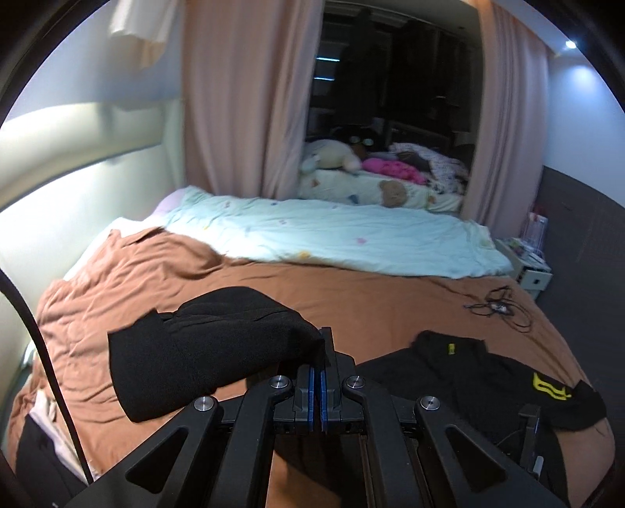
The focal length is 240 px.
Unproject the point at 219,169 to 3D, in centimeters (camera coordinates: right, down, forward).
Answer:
(-54.8, -58.5, 124.1)

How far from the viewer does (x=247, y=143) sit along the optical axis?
3.813 ft

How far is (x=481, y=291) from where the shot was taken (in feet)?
2.47

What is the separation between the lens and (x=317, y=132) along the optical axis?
1497mm

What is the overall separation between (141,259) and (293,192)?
3.159 feet

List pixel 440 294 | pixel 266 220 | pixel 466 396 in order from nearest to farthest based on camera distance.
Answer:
pixel 466 396 < pixel 440 294 < pixel 266 220

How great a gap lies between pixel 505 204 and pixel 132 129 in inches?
88.26

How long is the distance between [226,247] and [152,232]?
0.28m

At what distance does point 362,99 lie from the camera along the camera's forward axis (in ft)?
4.31

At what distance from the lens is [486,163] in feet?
3.64

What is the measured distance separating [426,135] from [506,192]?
2.447 feet

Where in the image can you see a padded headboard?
(78, 156)

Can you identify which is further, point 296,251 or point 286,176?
point 286,176

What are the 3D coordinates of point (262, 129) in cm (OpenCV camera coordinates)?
(-27.3, -74.8, 110.9)

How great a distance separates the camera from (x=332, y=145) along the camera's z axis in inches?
52.22

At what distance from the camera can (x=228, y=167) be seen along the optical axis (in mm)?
1236

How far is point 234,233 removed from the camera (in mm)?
904

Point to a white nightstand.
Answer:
(527, 265)

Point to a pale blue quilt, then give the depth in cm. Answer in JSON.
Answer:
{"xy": [332, 238], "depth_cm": 92.0}

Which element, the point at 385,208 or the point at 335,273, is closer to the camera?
the point at 335,273
